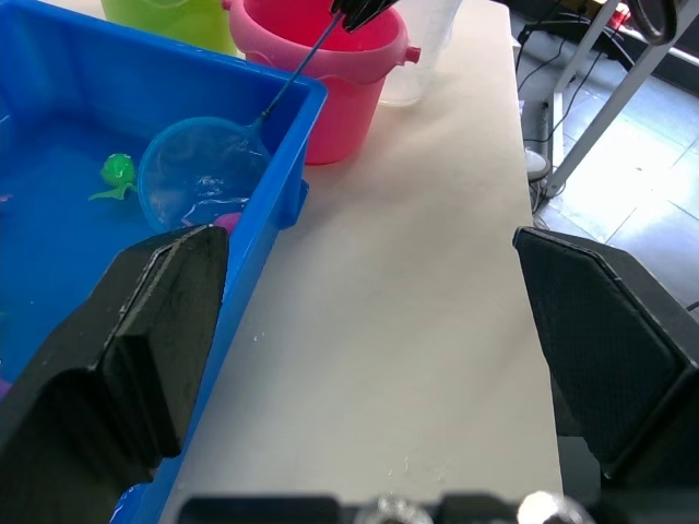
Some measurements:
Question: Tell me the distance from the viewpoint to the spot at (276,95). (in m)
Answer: Approx. 0.246 meters.

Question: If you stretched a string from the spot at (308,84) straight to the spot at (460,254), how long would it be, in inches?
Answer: Approx. 5.9 inches.

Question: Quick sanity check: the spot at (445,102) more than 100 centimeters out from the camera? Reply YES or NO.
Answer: NO.

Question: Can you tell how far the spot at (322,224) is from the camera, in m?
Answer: Approx. 0.290 meters.

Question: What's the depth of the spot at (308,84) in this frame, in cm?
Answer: Approx. 24.6 centimeters.

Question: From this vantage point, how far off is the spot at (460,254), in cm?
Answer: Approx. 29.8 centimeters.

